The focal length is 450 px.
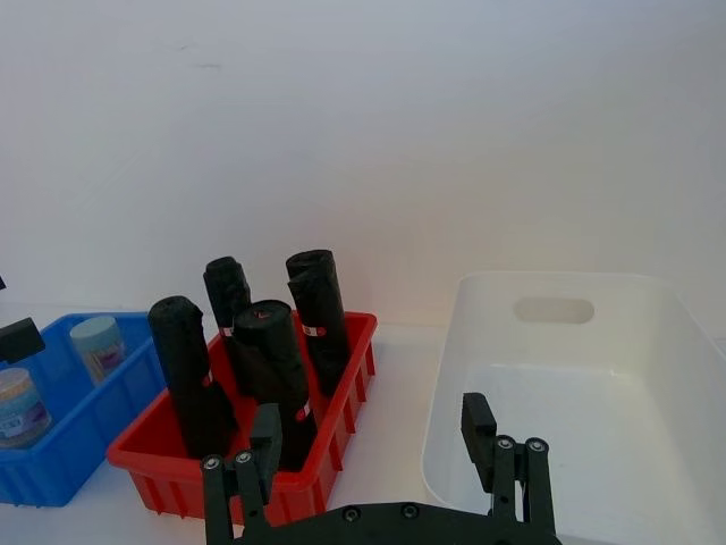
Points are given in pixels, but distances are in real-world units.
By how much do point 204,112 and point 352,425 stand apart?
0.420m

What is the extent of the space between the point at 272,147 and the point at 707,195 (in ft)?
1.597

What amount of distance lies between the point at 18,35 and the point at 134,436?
1.832 feet

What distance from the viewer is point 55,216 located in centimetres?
69.6

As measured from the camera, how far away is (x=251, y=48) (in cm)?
51.7

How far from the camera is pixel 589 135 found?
0.463 metres

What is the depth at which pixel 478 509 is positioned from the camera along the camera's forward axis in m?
0.349

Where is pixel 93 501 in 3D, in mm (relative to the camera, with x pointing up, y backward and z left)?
(-206, -398, 241)

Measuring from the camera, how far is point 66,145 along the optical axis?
635mm

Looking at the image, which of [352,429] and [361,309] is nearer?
[352,429]

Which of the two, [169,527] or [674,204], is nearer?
[169,527]

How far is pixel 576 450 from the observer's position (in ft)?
1.283

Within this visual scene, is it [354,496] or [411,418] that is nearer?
[354,496]

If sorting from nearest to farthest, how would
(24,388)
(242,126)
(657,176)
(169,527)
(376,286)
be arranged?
(169,527) < (24,388) < (657,176) < (242,126) < (376,286)

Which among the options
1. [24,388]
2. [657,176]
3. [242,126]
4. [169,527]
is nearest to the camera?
[169,527]

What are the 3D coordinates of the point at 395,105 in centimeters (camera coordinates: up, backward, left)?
(18.9, -50.1, -3.9)

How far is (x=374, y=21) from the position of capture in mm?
471

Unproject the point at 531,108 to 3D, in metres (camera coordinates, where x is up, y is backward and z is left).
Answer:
(0.173, -0.467, -0.179)

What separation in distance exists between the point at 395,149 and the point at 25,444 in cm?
49.2

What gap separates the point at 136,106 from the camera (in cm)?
58.2

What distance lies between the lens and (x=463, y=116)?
0.487m

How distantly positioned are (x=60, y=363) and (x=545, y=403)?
0.589m

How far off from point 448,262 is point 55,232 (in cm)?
62.1
